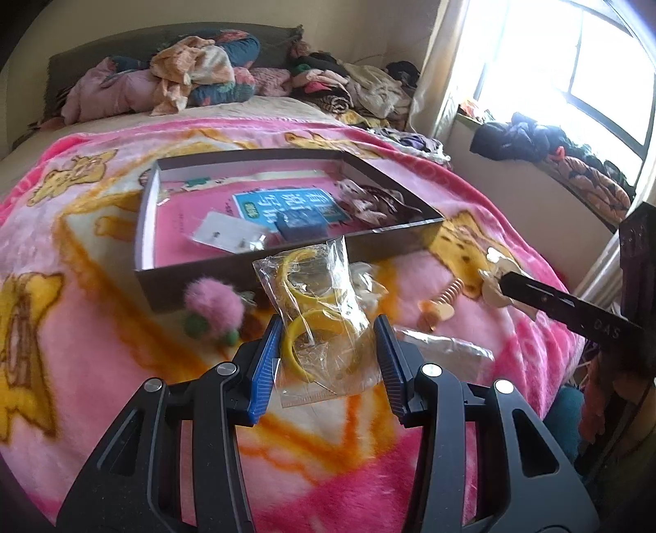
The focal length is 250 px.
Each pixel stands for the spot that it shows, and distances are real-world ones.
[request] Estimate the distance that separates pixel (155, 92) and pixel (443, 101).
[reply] 69.6 in
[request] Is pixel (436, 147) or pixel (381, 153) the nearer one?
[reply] pixel (381, 153)
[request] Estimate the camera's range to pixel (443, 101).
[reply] 55.4 in
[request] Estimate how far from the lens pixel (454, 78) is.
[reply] 50.6 in
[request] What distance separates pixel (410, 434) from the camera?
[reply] 5.1 in
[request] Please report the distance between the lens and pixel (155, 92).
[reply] 28.4 in
